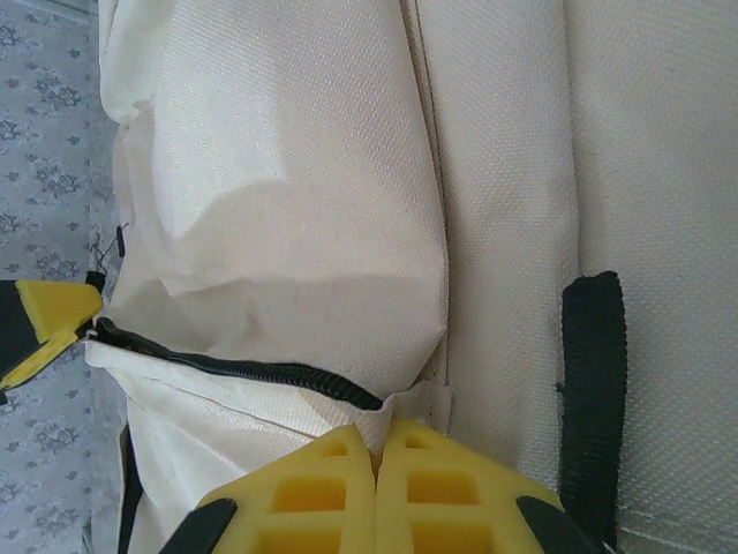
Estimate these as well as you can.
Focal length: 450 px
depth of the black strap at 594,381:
81 mm.
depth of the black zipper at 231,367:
115 mm.
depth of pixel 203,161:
151 mm.
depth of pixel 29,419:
584 mm.
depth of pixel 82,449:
626 mm.
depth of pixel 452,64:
100 mm.
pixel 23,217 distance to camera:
571 mm.
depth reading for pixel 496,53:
93 mm.
